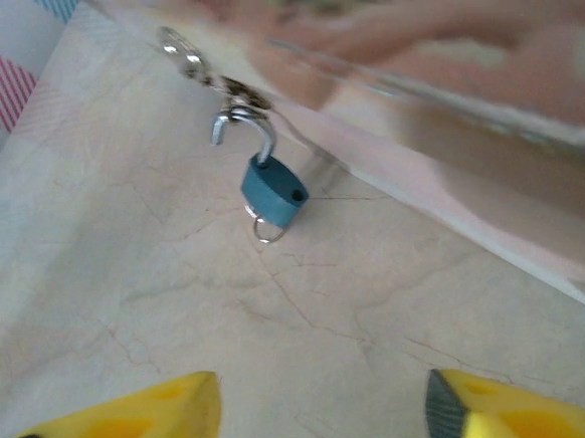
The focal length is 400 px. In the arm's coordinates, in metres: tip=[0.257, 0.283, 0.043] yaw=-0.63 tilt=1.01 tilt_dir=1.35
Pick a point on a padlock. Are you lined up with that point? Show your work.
Padlock: at (273, 194)
Where the gripper would land, going straight down: (386, 398)
Error right in the picture ≈ -0.024 m
Error up in the picture ≈ 0.067 m
Picture right, in the arm's axes = (cos(yaw), sin(yaw)) = (cos(-0.63), sin(-0.63)) = (0.808, -0.589)
Picture up, in the arm's axes = (-sin(yaw), cos(yaw)) = (0.589, 0.808)
Move = error right × picture right + error up × picture up = -0.024 × (0.808, -0.589) + 0.067 × (0.589, 0.808) = (0.020, 0.068) m
New position = tip + move = (0.257, 0.283) + (0.020, 0.068) = (0.277, 0.351) m
Length of the move = √(0.020² + 0.068²) = 0.071 m
Lined up (within 0.02 m)? 0.071 ≥ 0.02, so no
